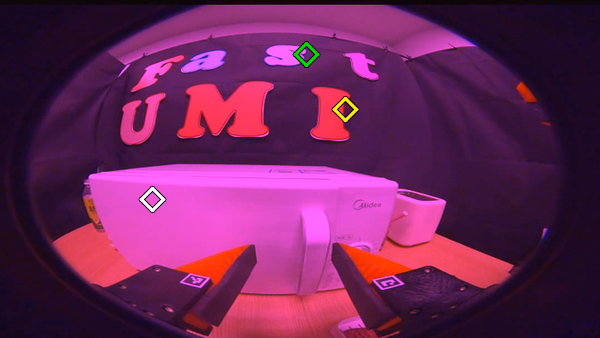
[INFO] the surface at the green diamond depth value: 684 mm
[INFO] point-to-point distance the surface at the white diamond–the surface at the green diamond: 877 mm
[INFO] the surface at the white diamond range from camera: 142 mm
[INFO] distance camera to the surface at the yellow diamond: 708 mm
